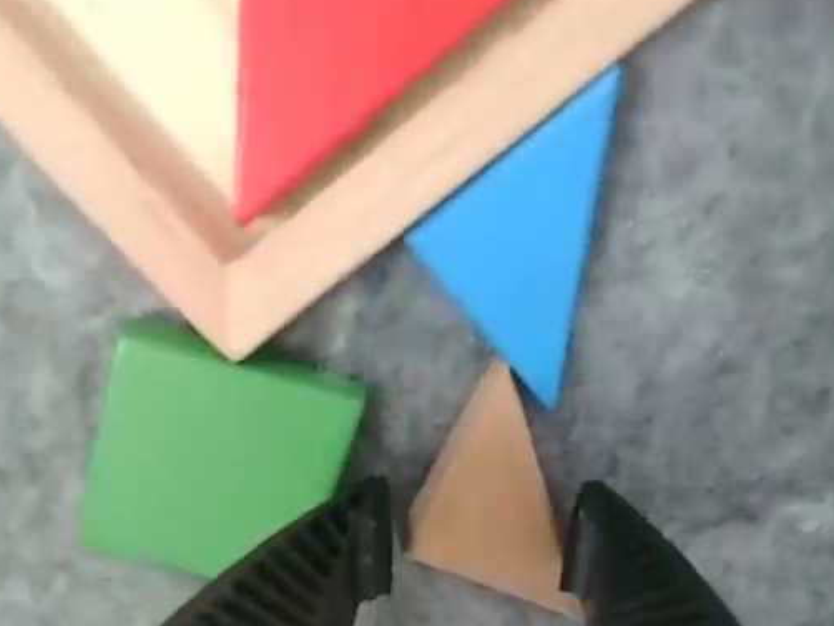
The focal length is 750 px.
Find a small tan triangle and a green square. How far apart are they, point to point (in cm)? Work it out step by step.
Small tan triangle: pixel (489, 498), depth ≈ 12.1 cm
Green square: pixel (221, 472), depth ≈ 11.4 cm
Difference in the image plane ≈ 4.2 cm
Depth difference = 12.1 - 11.4 = 0.7 cm
Straight-line distance = √(difference in the image plane² + depth difference²) = √(4.2² + 0.7²) = 4.3 cm
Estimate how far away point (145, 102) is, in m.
0.100
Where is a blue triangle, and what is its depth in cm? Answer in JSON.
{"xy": [532, 253], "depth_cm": 10.5}
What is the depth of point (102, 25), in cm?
9.7
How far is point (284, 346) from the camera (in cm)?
11.6
